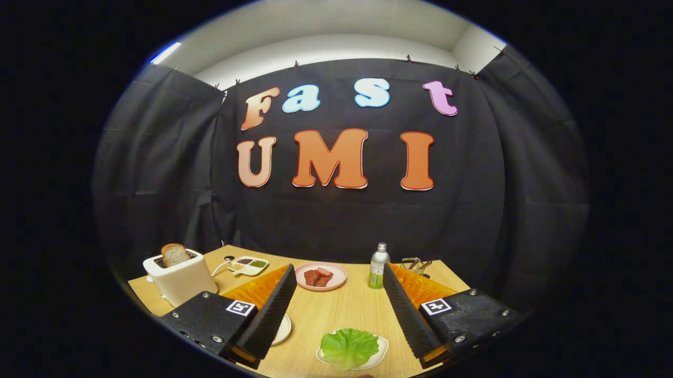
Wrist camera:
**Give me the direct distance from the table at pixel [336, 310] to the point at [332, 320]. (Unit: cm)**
About 5.0 cm

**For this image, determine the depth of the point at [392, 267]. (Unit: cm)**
About 13.0 cm

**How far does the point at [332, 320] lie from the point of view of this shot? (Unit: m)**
About 0.333 m

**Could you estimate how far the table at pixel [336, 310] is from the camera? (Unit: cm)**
About 38.2 cm

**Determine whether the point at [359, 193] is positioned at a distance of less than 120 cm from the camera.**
Yes

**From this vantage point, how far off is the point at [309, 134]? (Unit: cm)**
About 82.7 cm

